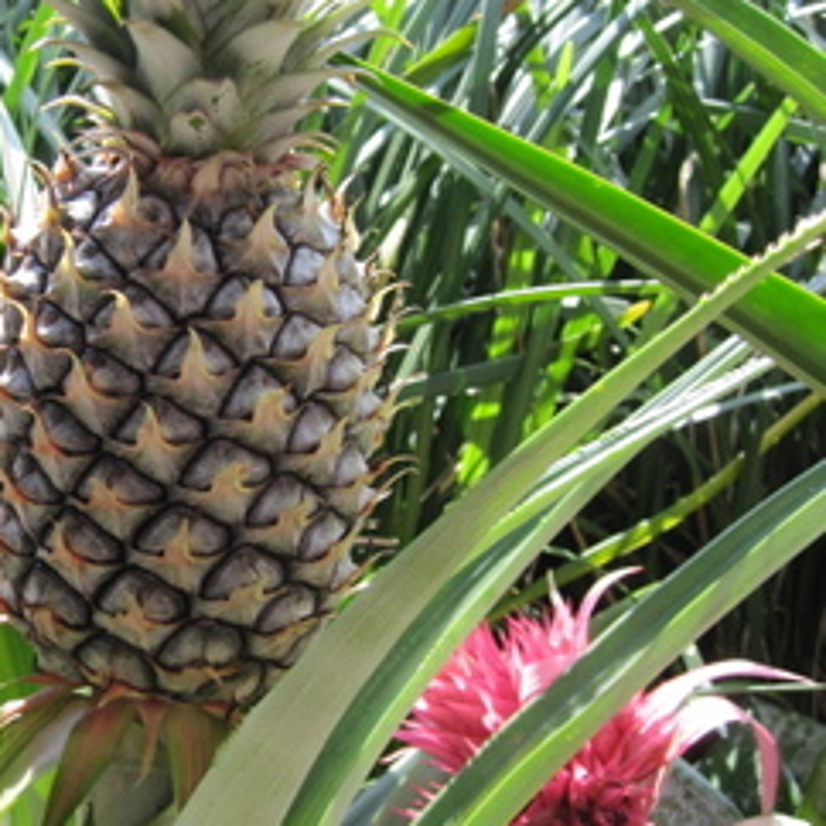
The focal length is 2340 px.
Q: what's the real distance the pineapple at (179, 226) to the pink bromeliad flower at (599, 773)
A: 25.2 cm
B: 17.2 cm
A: A
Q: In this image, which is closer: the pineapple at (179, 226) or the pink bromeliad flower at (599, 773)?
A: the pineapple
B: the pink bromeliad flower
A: A
